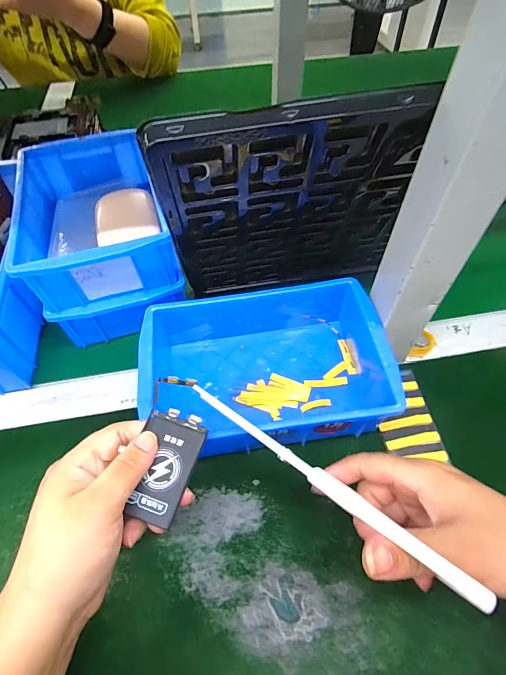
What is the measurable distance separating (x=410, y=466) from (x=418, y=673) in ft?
0.456

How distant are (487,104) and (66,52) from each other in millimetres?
925

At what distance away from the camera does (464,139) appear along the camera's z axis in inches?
7.34

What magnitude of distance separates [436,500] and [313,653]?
14.0 cm

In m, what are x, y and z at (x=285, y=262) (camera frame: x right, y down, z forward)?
(0.034, -0.077, 0.381)

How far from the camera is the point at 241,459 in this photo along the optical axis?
31.1 cm

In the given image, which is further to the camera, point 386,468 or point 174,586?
point 174,586

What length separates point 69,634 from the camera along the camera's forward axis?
0.193 metres

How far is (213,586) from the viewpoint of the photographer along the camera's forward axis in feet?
0.869

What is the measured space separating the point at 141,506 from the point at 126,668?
111 mm

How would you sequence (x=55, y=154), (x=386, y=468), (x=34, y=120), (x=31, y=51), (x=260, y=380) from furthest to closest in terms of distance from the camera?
(x=31, y=51), (x=34, y=120), (x=55, y=154), (x=260, y=380), (x=386, y=468)

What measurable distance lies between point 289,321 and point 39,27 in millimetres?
858

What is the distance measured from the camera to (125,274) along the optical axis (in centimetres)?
33.0

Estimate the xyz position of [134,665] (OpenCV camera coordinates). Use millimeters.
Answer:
(-77, 213, 239)

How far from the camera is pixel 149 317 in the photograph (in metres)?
0.328

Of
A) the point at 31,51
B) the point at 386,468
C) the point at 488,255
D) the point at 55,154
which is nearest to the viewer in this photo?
the point at 386,468

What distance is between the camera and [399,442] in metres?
0.322

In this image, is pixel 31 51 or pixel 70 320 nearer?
pixel 70 320

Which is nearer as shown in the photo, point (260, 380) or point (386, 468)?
point (386, 468)

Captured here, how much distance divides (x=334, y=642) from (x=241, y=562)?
0.077 m

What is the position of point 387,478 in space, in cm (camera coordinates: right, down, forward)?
(8.3, 8.6, 22.6)

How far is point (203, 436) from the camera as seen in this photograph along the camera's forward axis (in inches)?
9.78

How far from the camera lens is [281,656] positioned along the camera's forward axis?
0.242 meters
